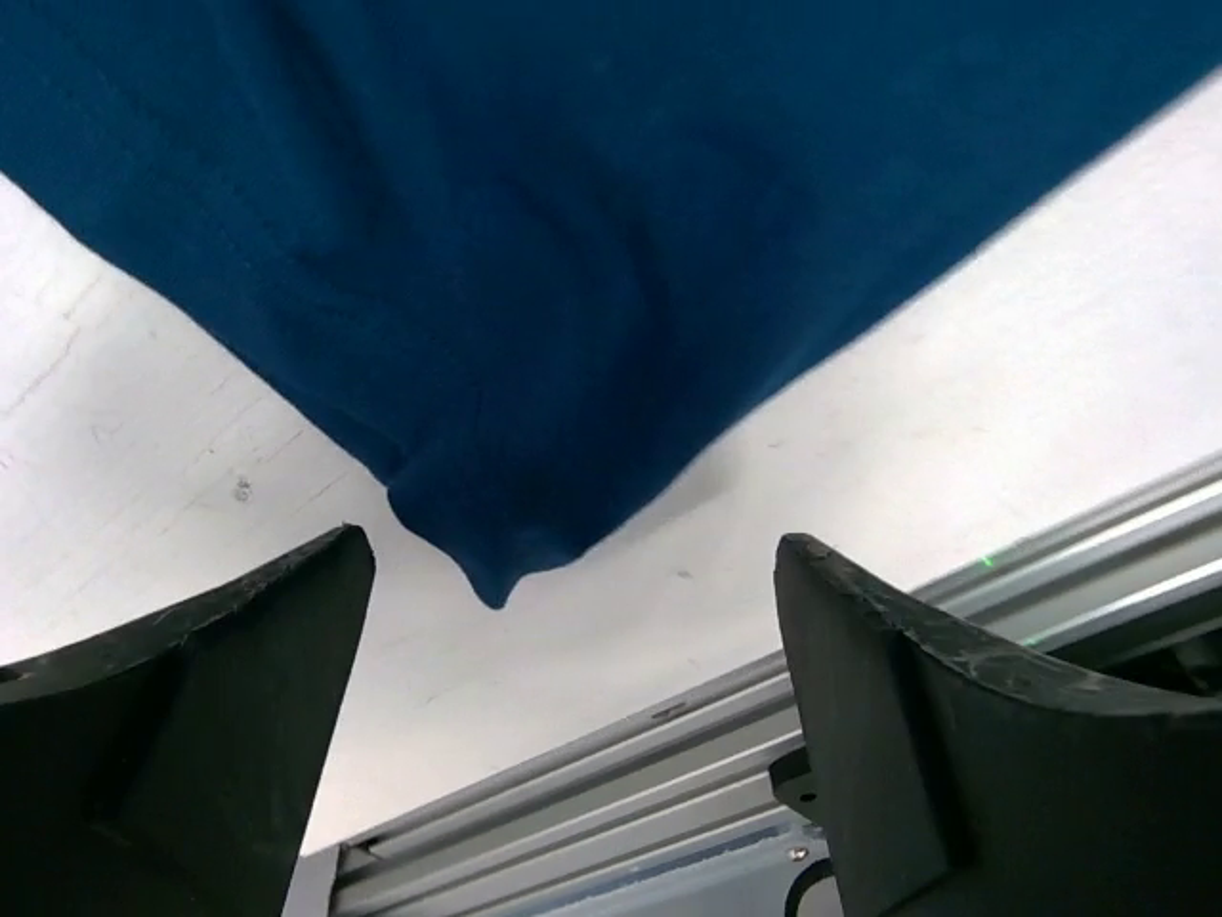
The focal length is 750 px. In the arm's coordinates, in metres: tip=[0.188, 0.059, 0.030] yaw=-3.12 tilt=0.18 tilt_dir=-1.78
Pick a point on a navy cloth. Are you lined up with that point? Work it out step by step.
Navy cloth: at (524, 239)
Where the gripper would land: (569, 484)
Offset right in the image ≈ -0.006 m
Offset up in the image ≈ 0.055 m
Image right, in the arm's axes = (cos(yaw), sin(yaw)) = (cos(-3.12), sin(-3.12)) = (-1.000, -0.022)
Image up, in the arm's axes = (-sin(yaw), cos(yaw)) = (0.022, -1.000)
Move = offset right · image right + offset up · image up = -0.006 · (-1.000, -0.022) + 0.055 · (0.022, -1.000) = (0.007, -0.055) m
New position = tip + move = (0.188, 0.059) + (0.007, -0.055) = (0.195, 0.004) m
Length of the move = √(0.007² + (-0.055)²) = 0.055 m
Lined up (within 0.02 m)? 0.055 ≥ 0.02, so no
